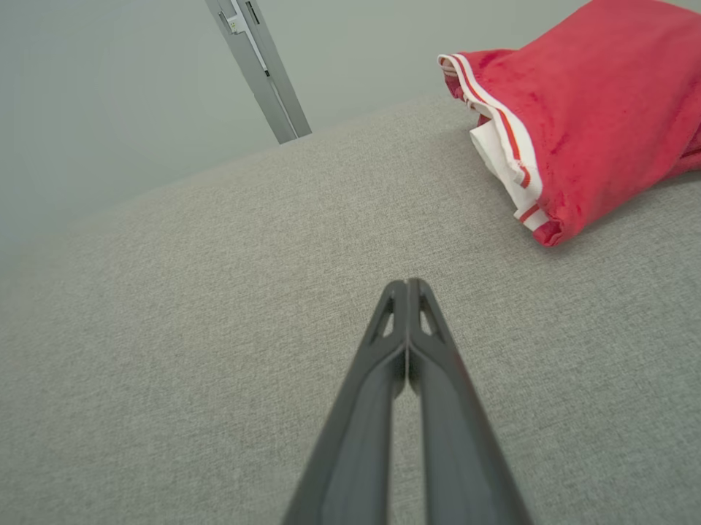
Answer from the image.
What distance is pixel (x=328, y=197) from the camera at? In inches, please. Leave out the unit.
11.6

Work out which of pixel (x=635, y=423) and pixel (x=589, y=154) is closer to the camera.
pixel (x=635, y=423)

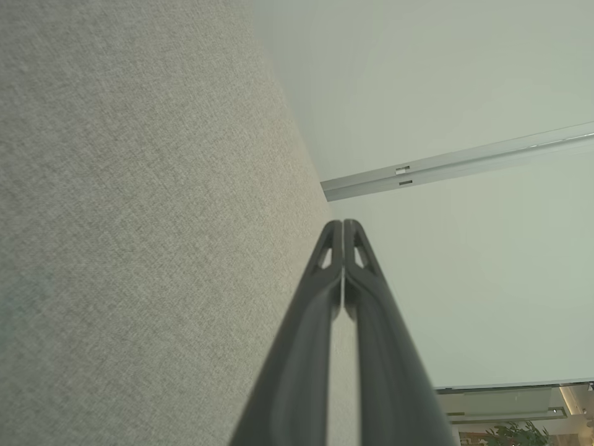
What distance is pixel (x=51, y=358) from the camera at? In inches, please. Leave out the unit.
4.9

Work out which of pixel (x=404, y=115) and pixel (x=208, y=132) is closer to the camera.
pixel (x=208, y=132)

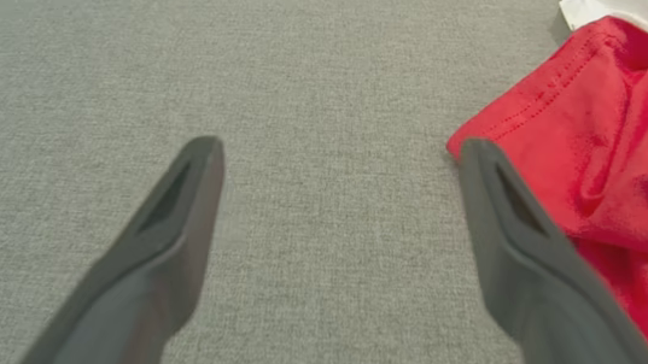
What distance is pixel (x=576, y=300) from the camera at? In inches, please. Leave out the unit.
3.0

Work out which of pixel (x=241, y=142) and pixel (x=278, y=333) is closer to the camera.
pixel (x=278, y=333)

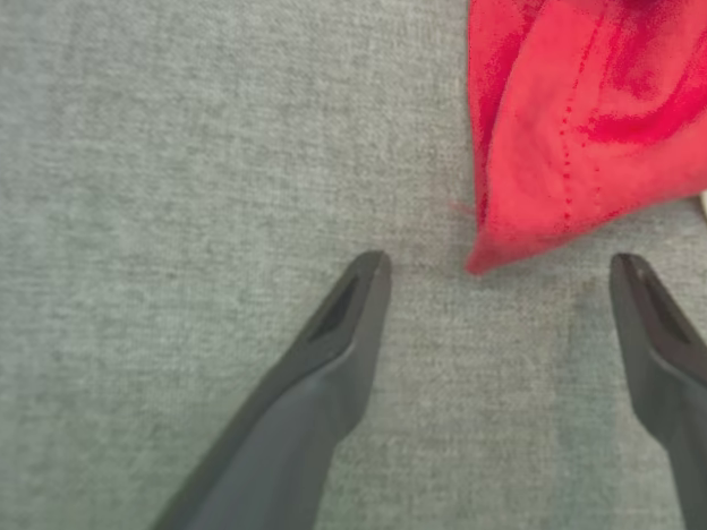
What distance is pixel (x=33, y=359) from the camera at? In inches, please. Leave out the unit.
3.6

